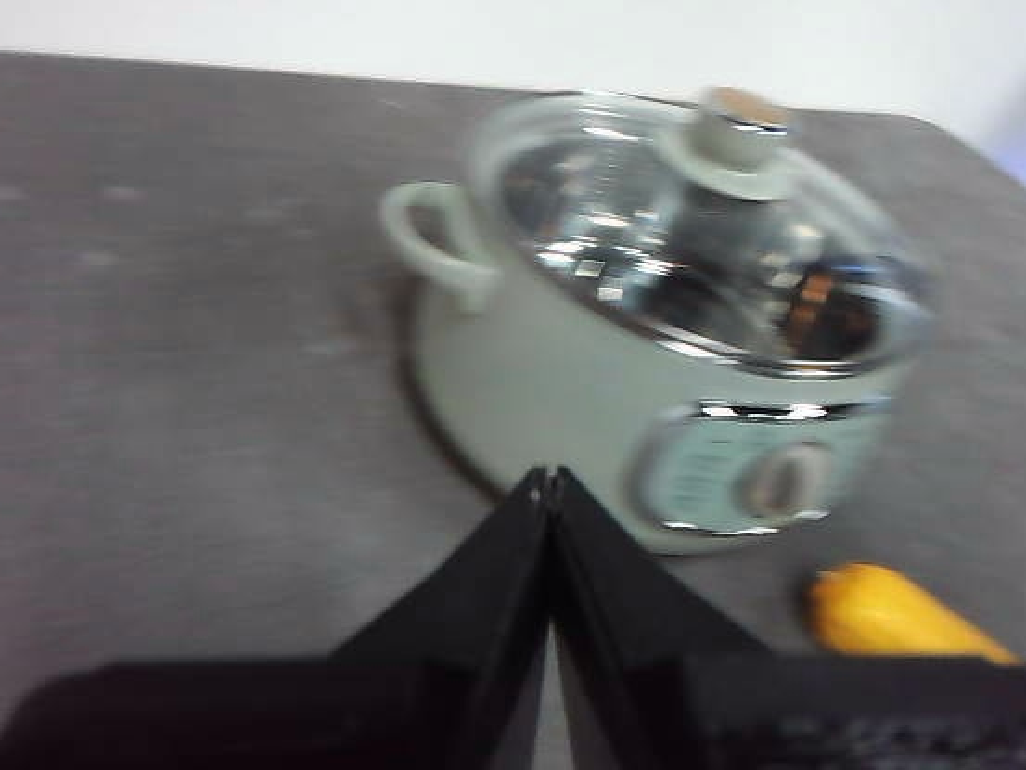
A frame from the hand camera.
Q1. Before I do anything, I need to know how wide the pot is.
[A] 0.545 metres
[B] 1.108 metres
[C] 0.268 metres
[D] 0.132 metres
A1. C

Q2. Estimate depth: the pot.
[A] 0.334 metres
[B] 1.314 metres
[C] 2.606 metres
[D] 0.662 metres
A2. A

